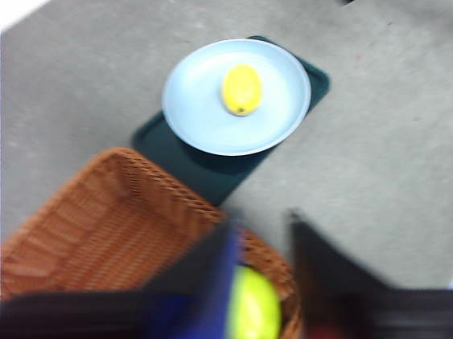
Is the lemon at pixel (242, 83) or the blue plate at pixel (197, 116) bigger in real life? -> blue plate
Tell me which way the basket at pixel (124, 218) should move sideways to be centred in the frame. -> right
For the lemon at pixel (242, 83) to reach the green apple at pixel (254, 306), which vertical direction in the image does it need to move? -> down
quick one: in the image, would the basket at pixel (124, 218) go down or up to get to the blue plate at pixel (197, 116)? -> up
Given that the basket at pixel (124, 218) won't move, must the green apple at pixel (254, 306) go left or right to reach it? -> left
